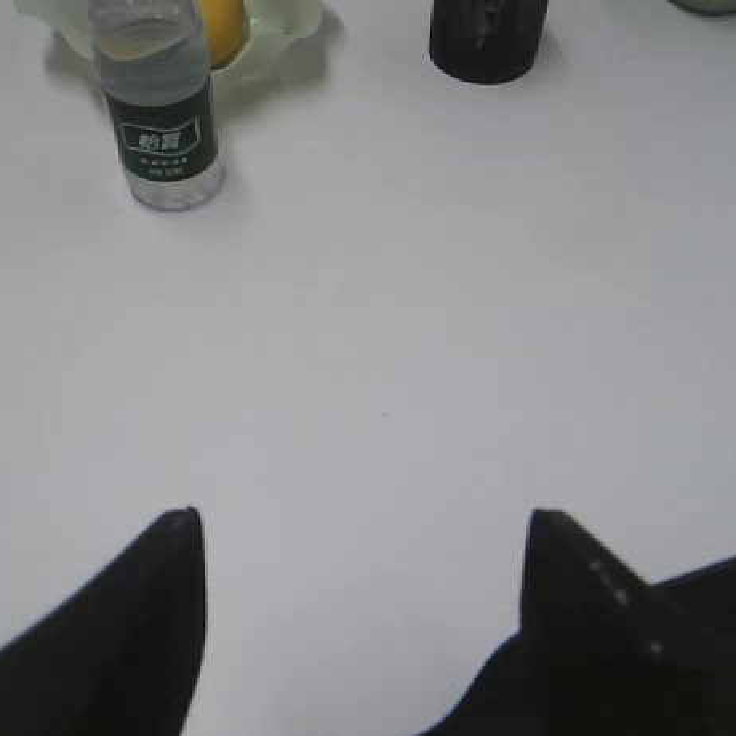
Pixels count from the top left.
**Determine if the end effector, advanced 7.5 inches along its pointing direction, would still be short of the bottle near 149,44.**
Yes

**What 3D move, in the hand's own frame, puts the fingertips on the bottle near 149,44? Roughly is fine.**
Left by 10 centimetres, up by 8 centimetres, forward by 32 centimetres

